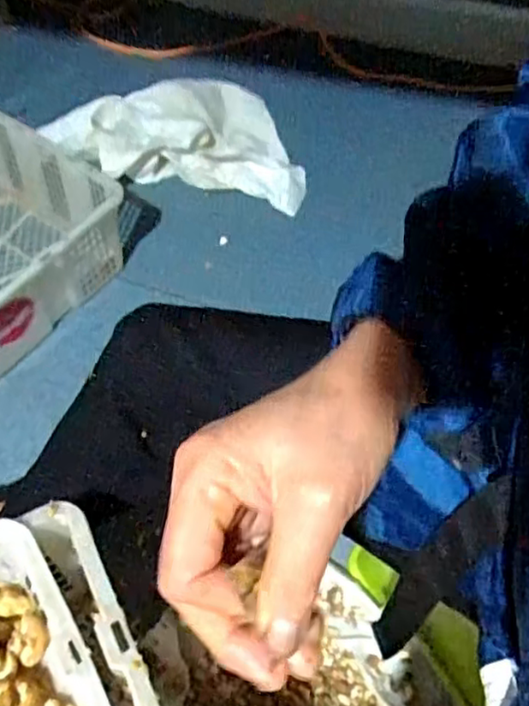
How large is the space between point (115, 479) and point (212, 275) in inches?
21.15

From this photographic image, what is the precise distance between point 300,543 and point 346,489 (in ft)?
0.079

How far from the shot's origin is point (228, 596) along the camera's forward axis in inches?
9.17

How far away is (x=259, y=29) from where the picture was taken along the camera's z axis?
1.281 metres

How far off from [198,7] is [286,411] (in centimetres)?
125.7

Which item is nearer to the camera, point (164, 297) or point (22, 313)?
point (22, 313)

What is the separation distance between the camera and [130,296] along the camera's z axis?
3.230 feet

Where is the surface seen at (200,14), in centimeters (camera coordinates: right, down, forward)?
(-12.9, -68.2, 129.3)

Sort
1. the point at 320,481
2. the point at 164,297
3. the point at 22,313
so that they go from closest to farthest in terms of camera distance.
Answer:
the point at 320,481 < the point at 22,313 < the point at 164,297

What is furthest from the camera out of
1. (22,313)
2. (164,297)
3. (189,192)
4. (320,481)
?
(189,192)

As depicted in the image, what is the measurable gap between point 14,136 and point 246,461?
91.2 cm

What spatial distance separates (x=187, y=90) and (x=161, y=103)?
0.063m

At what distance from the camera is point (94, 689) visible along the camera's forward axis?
1.429ft

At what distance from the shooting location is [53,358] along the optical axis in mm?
890

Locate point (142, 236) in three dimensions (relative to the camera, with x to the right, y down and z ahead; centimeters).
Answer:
(-20.0, -19.1, 106.1)

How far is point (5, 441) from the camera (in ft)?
2.839

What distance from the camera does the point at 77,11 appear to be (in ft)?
4.504

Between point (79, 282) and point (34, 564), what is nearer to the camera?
point (34, 564)

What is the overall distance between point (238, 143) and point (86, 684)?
923mm

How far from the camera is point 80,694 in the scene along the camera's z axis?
437mm

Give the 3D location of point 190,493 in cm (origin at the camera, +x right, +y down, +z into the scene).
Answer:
(-2.6, 4.9, 23.1)

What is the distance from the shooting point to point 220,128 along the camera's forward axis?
3.775 feet

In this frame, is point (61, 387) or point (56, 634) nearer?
point (56, 634)
